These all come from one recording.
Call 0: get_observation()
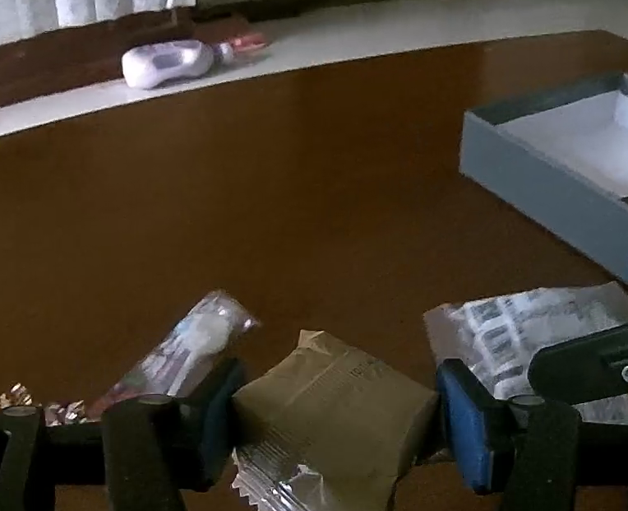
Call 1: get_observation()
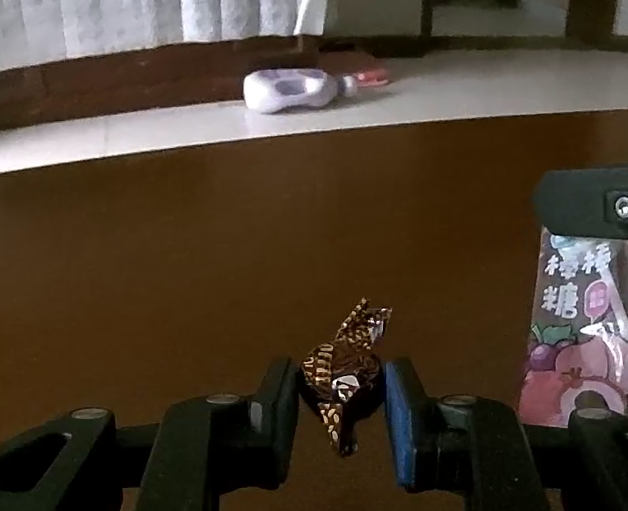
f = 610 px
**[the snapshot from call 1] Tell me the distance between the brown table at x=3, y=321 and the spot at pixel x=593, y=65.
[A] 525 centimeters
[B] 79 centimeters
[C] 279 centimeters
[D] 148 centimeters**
C

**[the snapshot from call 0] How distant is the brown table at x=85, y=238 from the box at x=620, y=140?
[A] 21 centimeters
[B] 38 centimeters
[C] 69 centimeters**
B

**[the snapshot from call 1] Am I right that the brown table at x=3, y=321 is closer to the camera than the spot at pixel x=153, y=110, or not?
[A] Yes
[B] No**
A

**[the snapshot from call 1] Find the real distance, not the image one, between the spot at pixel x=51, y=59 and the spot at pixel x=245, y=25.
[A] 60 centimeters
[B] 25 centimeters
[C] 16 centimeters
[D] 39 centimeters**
A

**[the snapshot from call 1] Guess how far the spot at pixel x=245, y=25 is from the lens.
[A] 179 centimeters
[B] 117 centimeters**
A

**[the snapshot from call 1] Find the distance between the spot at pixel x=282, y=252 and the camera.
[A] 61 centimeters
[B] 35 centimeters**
B

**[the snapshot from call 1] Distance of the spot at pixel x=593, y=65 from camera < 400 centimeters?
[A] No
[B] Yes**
B

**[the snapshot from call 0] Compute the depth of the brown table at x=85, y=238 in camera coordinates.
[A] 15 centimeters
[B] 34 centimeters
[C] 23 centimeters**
B

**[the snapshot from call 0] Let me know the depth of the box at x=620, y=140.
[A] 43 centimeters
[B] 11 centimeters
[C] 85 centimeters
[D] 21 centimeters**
A

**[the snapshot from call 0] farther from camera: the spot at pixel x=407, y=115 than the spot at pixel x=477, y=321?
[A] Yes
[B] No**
A

